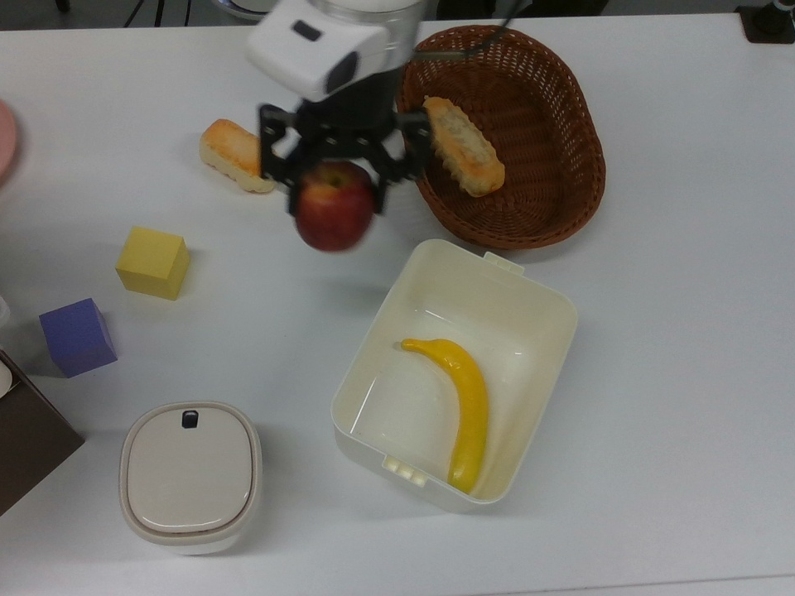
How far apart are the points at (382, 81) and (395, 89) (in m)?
0.023
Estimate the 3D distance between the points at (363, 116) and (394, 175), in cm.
9.3
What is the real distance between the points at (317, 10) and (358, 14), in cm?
2.8
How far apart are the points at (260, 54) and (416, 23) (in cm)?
10.9
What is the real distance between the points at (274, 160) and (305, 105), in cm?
5.9
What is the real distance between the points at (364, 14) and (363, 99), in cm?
7.2
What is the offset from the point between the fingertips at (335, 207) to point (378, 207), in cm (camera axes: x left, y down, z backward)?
-3.8, 0.1, 1.1
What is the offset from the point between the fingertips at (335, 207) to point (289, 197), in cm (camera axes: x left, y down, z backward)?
4.1, -0.6, 2.3
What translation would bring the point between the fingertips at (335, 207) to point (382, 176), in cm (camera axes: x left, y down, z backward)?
-3.9, -2.1, 4.3
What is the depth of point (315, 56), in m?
0.467
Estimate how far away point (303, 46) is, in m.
0.470
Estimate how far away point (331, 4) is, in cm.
47.4
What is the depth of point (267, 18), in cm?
48.5
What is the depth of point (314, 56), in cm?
46.7
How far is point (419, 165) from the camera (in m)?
0.621
